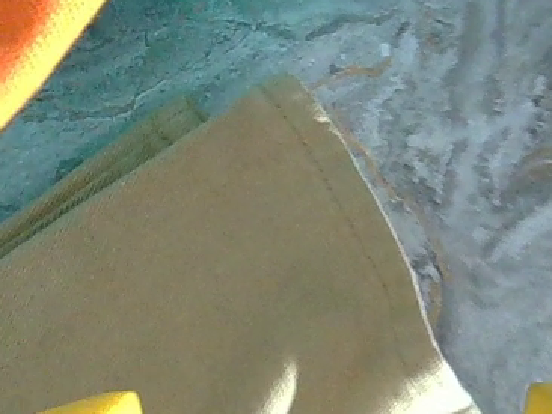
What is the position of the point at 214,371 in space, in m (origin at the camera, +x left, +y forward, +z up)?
(0.022, 0.221, -0.061)

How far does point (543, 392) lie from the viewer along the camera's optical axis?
84mm

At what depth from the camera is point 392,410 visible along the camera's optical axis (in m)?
0.222

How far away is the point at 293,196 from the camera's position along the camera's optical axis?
0.221m

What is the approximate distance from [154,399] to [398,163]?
12.6 cm

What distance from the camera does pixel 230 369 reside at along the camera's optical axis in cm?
22.1

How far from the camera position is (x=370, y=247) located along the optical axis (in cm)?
22.1

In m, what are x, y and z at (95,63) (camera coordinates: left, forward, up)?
(0.065, 0.218, 0.052)

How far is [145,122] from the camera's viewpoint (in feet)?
0.717

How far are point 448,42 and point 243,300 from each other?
125 mm

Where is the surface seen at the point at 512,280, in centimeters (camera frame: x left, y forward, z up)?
(-9.2, 22.3, -2.9)

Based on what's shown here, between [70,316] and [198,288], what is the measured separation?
0.153 feet

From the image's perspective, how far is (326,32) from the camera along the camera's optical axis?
0.721 feet

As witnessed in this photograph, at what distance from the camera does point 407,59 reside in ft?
0.724

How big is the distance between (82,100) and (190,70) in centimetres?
4.0

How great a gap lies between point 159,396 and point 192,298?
0.038 meters

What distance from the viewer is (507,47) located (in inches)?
8.73

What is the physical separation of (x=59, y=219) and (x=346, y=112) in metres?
0.111
